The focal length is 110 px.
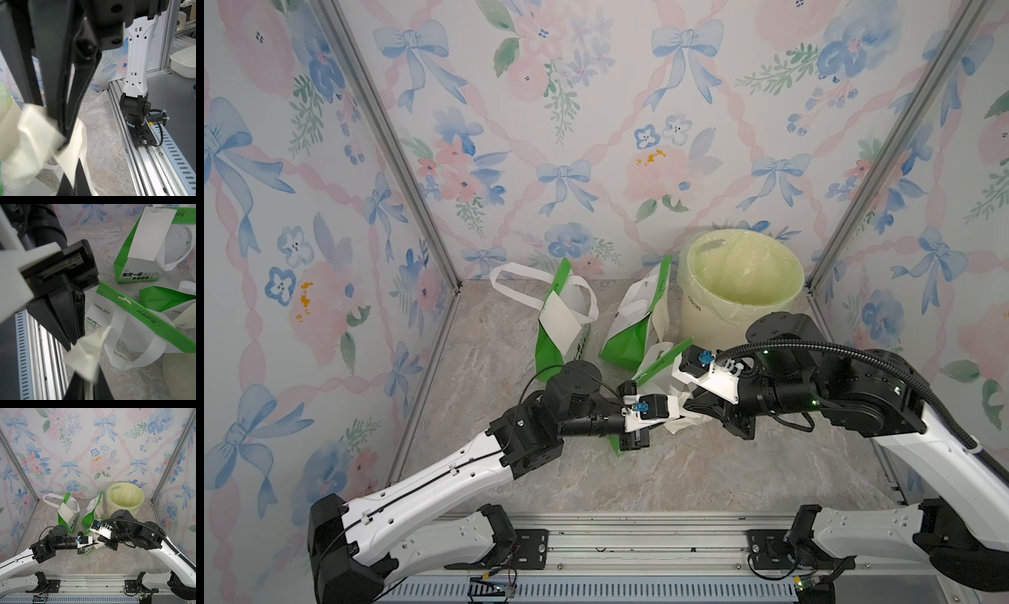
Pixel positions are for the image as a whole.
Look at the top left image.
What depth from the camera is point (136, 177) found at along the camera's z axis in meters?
0.359

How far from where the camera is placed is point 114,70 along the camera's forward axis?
69.5 centimetres

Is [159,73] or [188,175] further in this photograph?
[159,73]

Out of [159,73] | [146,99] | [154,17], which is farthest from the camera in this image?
[159,73]

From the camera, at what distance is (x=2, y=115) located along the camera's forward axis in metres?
0.256

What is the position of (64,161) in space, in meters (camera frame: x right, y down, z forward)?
(-0.022, 0.039, 0.068)

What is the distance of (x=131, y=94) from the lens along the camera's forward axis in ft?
1.229

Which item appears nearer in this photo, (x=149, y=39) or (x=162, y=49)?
(x=149, y=39)

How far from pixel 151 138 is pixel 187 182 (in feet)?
0.419

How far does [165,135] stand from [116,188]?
0.239 m

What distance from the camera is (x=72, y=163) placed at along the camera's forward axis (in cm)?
7.5

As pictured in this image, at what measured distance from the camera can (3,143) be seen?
0.271 meters

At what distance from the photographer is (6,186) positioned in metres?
0.142

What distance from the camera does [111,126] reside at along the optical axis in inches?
19.70

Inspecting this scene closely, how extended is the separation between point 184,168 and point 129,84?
26.6 centimetres

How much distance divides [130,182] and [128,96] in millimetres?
241

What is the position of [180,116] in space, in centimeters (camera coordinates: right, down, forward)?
(29.6, 6.6, 48.7)
